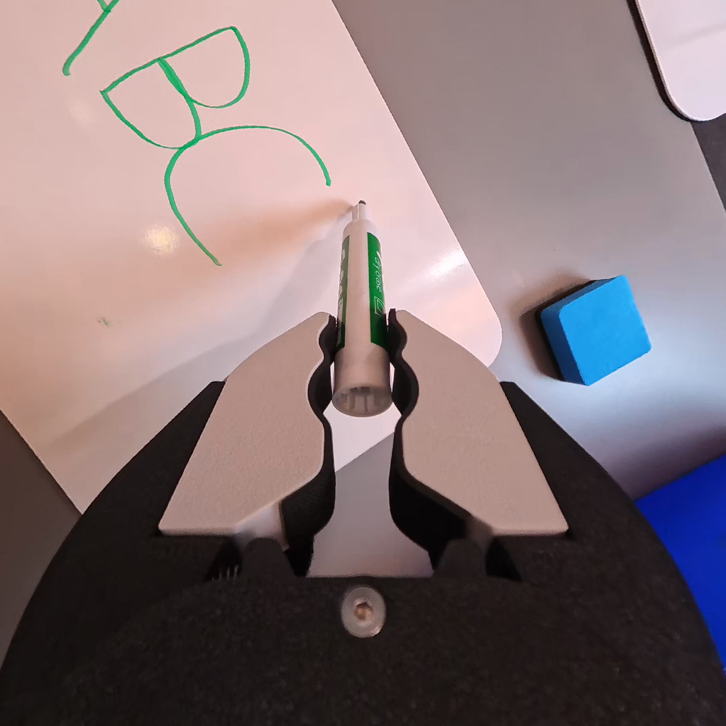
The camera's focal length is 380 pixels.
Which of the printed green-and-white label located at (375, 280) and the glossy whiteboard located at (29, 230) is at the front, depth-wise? the printed green-and-white label
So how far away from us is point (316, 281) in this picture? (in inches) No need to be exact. 8 inches
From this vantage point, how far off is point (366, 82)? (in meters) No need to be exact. 0.19 meters
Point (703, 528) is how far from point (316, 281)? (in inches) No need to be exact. 10 inches
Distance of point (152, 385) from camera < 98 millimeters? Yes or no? no
